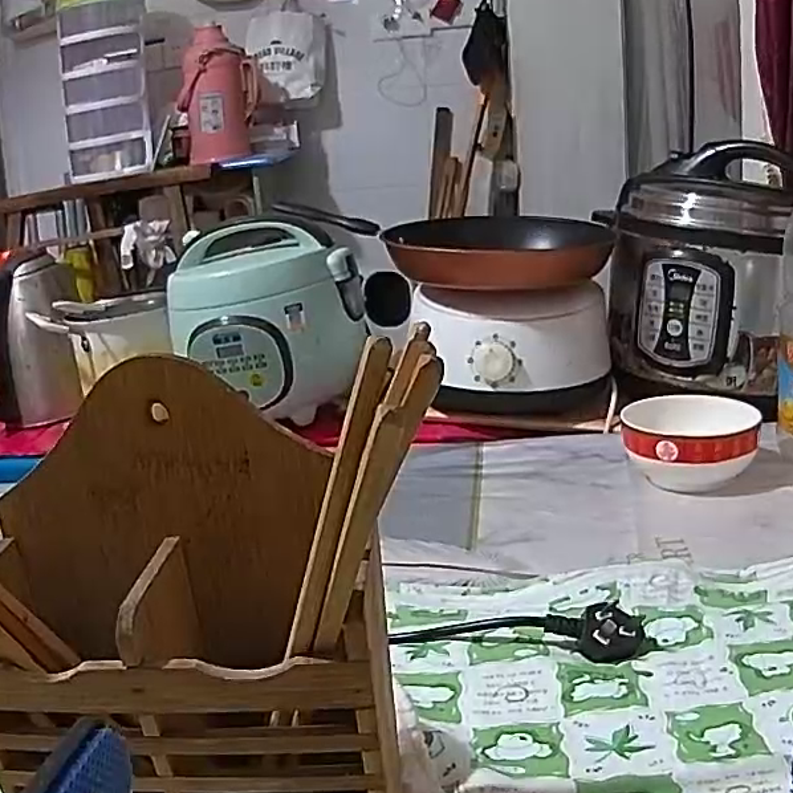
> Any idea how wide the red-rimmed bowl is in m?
I'd estimate 0.110 meters.
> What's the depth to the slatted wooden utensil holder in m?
Roughly 0.275 meters.
